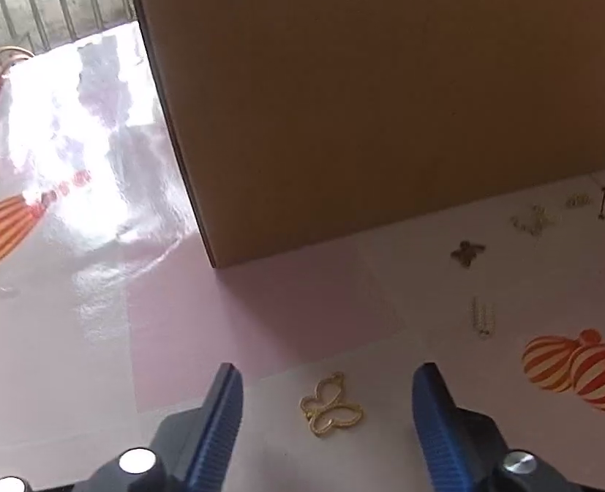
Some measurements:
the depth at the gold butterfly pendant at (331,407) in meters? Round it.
0.13 m

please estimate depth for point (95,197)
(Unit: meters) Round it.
0.21 m

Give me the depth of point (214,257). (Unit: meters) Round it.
0.16 m

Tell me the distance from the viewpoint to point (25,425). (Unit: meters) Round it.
0.13 m

